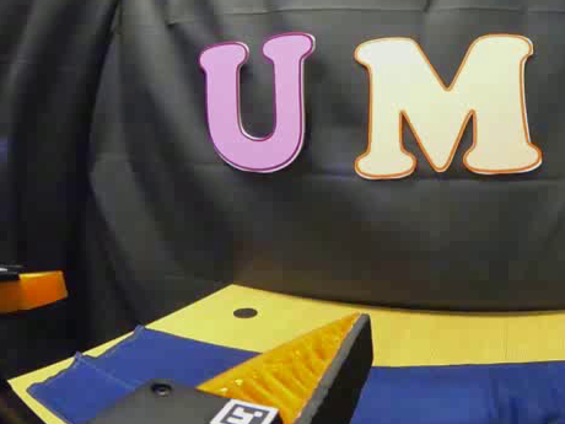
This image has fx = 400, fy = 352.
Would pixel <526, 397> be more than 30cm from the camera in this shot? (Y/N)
Y.

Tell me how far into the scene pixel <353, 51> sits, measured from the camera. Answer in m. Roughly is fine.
0.72m, roughly.

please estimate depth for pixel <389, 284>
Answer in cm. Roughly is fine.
It's 78cm away.

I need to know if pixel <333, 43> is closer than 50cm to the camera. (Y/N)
N.

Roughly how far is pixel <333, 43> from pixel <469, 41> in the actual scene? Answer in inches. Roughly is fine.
Roughly 11in.

